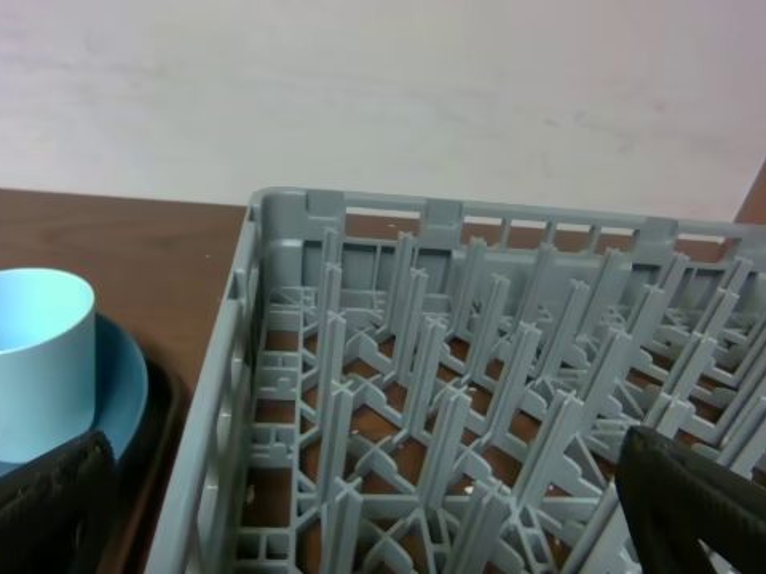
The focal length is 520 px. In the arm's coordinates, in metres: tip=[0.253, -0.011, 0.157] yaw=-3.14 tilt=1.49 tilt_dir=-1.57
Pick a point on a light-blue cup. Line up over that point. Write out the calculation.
Light-blue cup: at (10, 375)
Going straight down, the gripper lands: below the picture
Gap right in the picture ≈ -0.149 m
Gap up in the picture ≈ 0.114 m
Picture right, in the arm's axes = (cos(yaw), sin(yaw)) = (cos(-3.14), sin(-3.14)) = (-1.000, -0.002)
Picture up, in the arm's axes = (-sin(yaw), cos(yaw)) = (0.002, -1.000)
Move = gap right · picture right + gap up · picture up = -0.149 · (-1.000, -0.002) + 0.114 · (0.002, -1.000) = (0.149, -0.114) m
Goal = tip + move = (0.253, -0.011) + (0.149, -0.114) = (0.402, -0.125) m
Distance to move = √(0.149² + (-0.114)²) = 0.188 m
Lined up to begin with (within 0.02 m)? 0.188 ≥ 0.02, so no
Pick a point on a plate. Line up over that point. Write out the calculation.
Plate: at (123, 383)
Going straight down, the gripper lands: below the picture
Gap right in the picture ≈ -0.123 m
Gap up in the picture ≈ 0.162 m
Picture right, in the arm's axes = (cos(yaw), sin(yaw)) = (cos(-3.14), sin(-3.14)) = (-1.000, -0.002)
Picture up, in the arm's axes = (-sin(yaw), cos(yaw)) = (0.002, -1.000)
Move = gap right · picture right + gap up · picture up = -0.123 · (-1.000, -0.002) + 0.162 · (0.002, -1.000) = (0.123, -0.162) m
Goal = tip + move = (0.253, -0.011) + (0.123, -0.162) = (0.376, -0.173) m
Distance to move = √(0.123² + (-0.162)²) = 0.203 m
Lined up to begin with (within 0.02 m)? 0.203 ≥ 0.02, so no
